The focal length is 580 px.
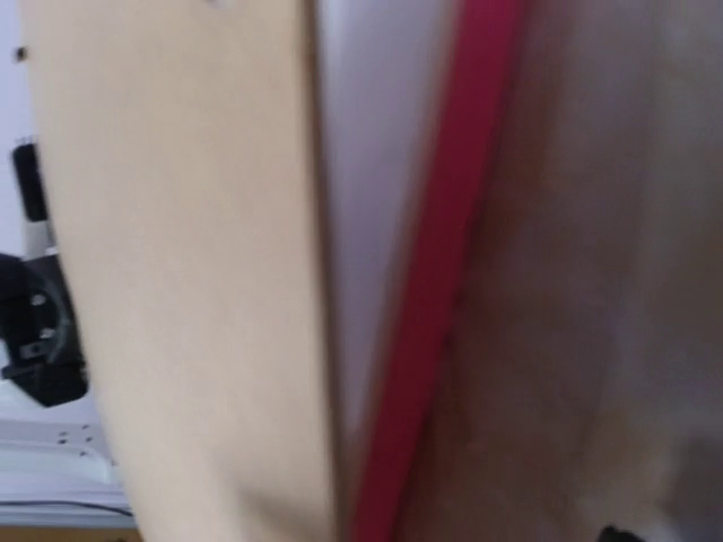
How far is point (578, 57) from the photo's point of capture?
0.428ft

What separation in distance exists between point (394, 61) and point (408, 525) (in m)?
0.197

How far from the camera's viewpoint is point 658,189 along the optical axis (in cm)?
10.7

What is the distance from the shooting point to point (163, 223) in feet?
0.281

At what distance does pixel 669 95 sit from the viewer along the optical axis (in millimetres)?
103

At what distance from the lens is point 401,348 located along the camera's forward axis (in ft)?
0.647

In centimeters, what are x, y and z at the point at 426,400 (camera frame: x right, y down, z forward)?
(2.6, 4.7, 20.5)

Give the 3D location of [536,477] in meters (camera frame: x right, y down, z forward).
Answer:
(0.047, 0.053, 0.141)

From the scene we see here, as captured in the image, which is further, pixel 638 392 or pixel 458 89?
pixel 458 89

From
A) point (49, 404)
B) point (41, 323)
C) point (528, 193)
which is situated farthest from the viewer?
point (49, 404)

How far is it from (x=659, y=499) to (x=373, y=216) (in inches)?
7.48

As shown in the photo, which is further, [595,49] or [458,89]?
[458,89]

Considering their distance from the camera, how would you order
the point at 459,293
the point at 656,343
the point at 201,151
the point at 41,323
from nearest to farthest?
the point at 201,151 < the point at 656,343 < the point at 459,293 < the point at 41,323

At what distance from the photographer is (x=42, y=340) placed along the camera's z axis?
0.343 metres

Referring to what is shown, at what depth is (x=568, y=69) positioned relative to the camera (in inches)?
5.30

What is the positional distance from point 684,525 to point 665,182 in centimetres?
6.6

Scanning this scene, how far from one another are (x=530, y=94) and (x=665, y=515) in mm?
110

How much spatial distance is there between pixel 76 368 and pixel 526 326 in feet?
1.315

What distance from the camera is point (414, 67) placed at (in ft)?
0.758

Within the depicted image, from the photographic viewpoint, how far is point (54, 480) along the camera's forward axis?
2.609 ft

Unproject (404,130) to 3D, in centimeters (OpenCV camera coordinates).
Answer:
(2.1, -5.9, 23.9)

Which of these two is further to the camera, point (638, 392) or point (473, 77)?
point (473, 77)

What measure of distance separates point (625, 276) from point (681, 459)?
3.9 cm
